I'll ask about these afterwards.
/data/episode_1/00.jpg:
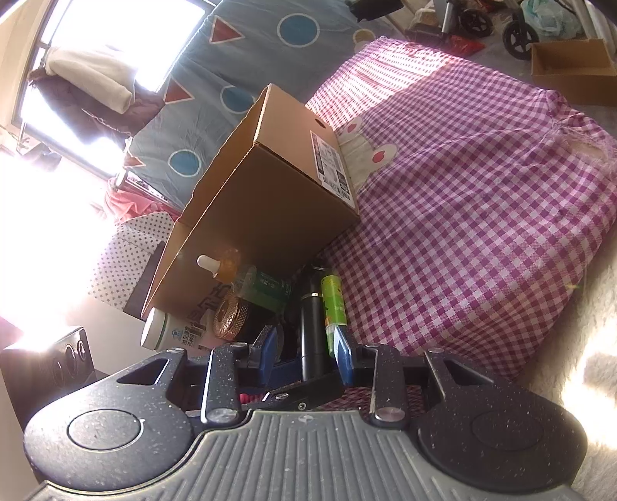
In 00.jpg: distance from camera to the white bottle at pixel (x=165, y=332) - 277 mm
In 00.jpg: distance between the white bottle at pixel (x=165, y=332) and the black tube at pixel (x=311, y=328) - 185 mm
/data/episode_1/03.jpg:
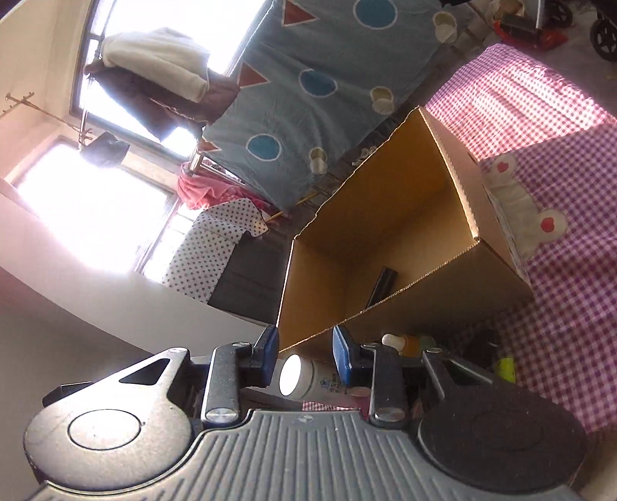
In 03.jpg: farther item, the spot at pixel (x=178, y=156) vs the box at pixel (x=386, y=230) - the spot at pixel (x=178, y=156)
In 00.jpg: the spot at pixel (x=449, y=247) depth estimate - 156 mm
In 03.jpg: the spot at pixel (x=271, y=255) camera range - 1446 mm
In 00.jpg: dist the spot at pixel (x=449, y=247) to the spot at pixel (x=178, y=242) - 416 mm
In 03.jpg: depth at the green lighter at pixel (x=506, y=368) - 173 mm
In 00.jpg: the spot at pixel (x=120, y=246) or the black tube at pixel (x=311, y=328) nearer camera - the black tube at pixel (x=311, y=328)
